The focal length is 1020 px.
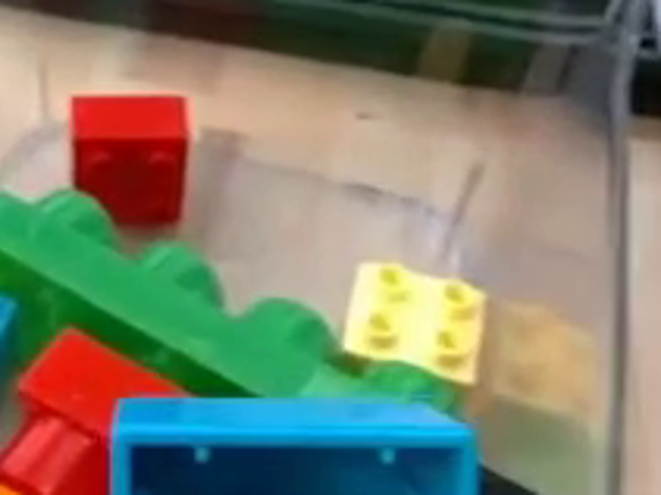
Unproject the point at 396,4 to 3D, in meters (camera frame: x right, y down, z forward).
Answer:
(0.020, -0.081, 0.360)

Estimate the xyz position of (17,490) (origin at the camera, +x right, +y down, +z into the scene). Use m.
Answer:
(-0.060, 0.047, 0.187)

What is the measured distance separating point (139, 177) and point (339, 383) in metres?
0.091

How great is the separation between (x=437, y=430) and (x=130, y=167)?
0.652ft

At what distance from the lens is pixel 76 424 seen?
19.7 cm

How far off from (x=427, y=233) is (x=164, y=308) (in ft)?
0.350

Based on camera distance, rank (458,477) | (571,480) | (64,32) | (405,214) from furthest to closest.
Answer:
(64,32) > (405,214) > (571,480) > (458,477)

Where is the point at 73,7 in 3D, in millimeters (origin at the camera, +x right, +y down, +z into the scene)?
(-89, -84, 348)

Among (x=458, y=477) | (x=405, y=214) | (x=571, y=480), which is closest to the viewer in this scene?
(x=458, y=477)

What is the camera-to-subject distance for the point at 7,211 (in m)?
0.234

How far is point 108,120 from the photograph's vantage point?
273mm

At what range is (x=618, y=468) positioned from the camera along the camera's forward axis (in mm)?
259

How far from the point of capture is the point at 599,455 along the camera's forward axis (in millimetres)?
261

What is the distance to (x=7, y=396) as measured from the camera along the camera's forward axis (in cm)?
22.1

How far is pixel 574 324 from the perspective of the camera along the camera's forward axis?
29.0 centimetres

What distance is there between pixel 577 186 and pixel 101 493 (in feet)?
0.633

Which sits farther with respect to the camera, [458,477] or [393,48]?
[393,48]

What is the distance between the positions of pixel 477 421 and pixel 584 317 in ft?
0.165

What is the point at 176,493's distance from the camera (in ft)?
0.285

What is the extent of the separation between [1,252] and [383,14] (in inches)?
7.11

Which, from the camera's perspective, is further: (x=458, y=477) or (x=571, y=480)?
(x=571, y=480)

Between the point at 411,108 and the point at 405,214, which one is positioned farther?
the point at 411,108

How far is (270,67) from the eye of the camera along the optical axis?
34.7cm
